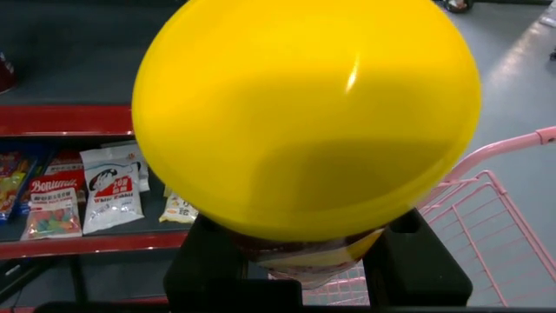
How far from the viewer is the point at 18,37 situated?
1.501ft

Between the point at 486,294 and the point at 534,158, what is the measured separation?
3.191 ft

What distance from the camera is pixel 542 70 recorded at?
2.327 metres

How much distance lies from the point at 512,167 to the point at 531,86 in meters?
1.043

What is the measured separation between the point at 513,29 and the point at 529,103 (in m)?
1.279

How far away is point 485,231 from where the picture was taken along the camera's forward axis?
1.363 metres

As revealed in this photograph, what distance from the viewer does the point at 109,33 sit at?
1.592 feet

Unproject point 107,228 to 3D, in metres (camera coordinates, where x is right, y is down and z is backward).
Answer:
(-0.410, 0.166, -0.694)

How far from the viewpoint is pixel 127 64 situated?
1.408 ft

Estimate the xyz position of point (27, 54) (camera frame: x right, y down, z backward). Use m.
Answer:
(-0.375, -0.160, -0.430)

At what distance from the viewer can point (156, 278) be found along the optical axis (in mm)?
992

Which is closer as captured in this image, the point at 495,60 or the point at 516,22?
the point at 495,60

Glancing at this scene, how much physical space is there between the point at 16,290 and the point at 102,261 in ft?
0.851

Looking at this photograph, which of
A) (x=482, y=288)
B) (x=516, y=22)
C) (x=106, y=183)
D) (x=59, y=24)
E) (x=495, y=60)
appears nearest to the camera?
(x=59, y=24)

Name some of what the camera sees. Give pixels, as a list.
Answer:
- yellow-lidded can (303, 113)

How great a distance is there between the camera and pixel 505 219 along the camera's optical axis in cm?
138.7

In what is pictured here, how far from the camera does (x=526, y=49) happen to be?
8.352 feet

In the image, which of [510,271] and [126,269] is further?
[510,271]
